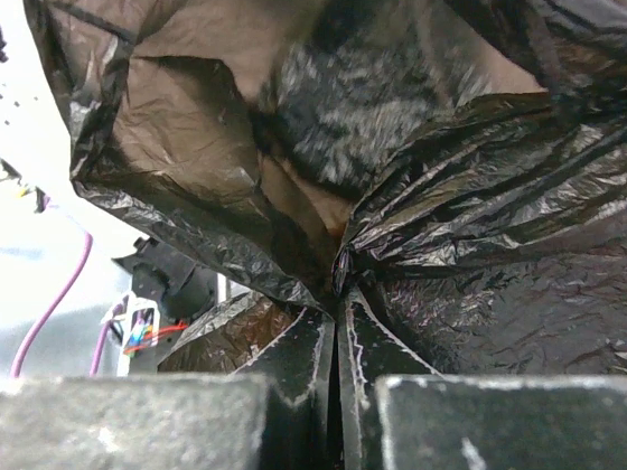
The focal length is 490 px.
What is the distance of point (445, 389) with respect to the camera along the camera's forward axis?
0.033 m

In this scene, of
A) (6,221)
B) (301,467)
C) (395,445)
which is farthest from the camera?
(6,221)

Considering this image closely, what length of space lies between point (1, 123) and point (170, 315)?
26.3 cm

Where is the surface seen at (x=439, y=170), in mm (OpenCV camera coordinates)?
(34, -18, 130)

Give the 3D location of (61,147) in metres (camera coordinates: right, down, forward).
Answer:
(-0.223, -0.078, 0.440)

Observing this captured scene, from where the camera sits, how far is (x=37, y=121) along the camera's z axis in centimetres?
42.9

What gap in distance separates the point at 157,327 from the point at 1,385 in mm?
191

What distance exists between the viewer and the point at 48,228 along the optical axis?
0.755 metres

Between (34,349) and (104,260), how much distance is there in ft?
0.468

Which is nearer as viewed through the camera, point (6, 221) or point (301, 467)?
point (301, 467)

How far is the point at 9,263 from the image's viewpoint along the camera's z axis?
0.720 m

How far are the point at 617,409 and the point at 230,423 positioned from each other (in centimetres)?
2.6

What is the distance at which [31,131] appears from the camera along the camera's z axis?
426 mm

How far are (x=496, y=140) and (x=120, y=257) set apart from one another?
1.475ft

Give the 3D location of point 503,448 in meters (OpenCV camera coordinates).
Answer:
(0.012, 0.014, 0.030)

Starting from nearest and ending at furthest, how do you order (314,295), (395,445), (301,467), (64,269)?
(395,445)
(301,467)
(314,295)
(64,269)

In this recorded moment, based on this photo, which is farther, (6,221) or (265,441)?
(6,221)

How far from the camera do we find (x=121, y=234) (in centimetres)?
48.0

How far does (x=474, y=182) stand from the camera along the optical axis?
0.422 feet

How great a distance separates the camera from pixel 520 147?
0.127m

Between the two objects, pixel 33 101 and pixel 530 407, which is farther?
pixel 33 101

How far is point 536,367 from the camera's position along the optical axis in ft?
0.469

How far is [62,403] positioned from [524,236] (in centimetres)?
11.8
